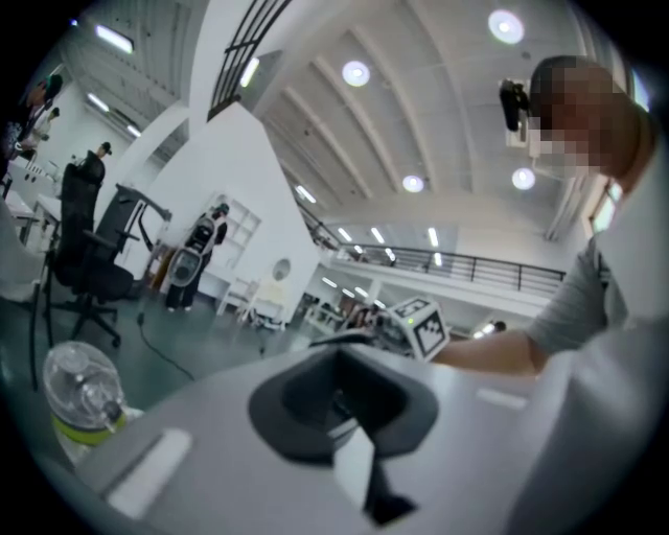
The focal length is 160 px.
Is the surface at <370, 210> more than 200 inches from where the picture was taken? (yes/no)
yes

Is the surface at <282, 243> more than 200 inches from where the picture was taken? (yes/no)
no

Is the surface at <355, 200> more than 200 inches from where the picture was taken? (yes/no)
yes

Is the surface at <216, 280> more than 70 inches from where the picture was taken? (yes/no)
yes

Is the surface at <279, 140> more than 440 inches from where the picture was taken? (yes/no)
no

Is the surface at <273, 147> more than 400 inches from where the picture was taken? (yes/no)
no

